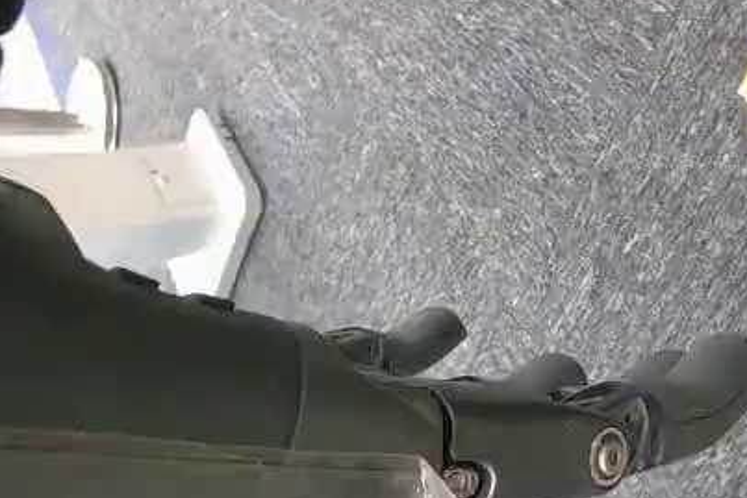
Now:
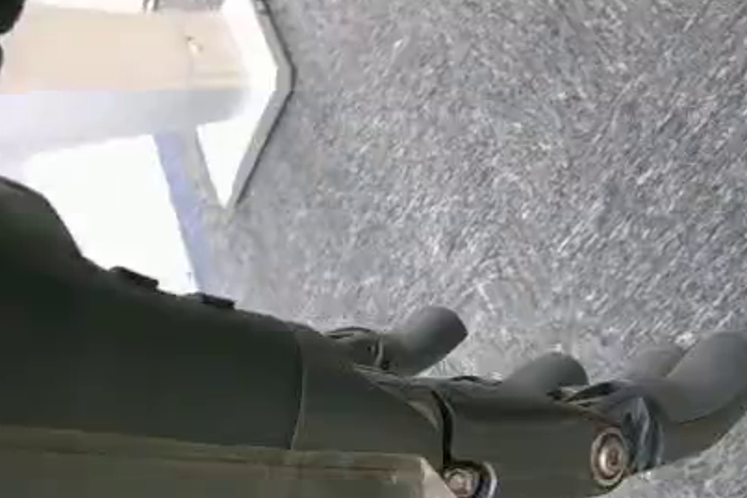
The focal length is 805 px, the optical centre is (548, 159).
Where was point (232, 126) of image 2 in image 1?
[204, 256]
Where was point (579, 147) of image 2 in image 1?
[561, 224]
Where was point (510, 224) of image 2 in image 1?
[501, 313]
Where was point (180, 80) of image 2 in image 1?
[148, 214]
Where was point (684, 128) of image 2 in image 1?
[664, 188]
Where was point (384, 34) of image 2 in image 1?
[352, 142]
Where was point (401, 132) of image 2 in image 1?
[379, 236]
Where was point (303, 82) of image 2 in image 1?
[273, 201]
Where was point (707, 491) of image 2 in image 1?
out of view
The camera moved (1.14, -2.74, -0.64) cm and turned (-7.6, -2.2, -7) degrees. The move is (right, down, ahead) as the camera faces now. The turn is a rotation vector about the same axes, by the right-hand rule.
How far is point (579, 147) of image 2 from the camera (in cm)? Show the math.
Same point in image 1: (561, 224)
Lens distortion: small
Corrected for the turn = (561, 224) rotated by (7.6, 2.2, 7) degrees = (590, 120)
Shift in y = 120 - 147 = -27 px
Pixels from centre = 120 - 159 = -39 px
Depth = (focal length * move down - pixels from centre * move ahead) / shift = (805 * (-2.74) - (-39) * (-0.64)) / (-27) = (-2205.7 - 24.96) / (-27) = -2230.66 / (-27) = 82.6 cm
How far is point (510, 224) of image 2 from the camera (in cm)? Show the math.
Same point in image 1: (501, 313)
Lens distortion: small
Corrected for the turn = (501, 313) rotated by (7.6, 2.2, 7) degrees = (521, 200)
Shift in y = 200 - 224 = -24 px
Pixels from centre = 200 - 159 = 41 px
Depth = (focal length * move down - pixels from centre * move ahead) / shift = (805 * (-2.74) - 41 * (-0.64)) / (-24) = (-2205.7 - (-26.24)) / (-24) = -2179.46 / (-24) = 90.8 cm
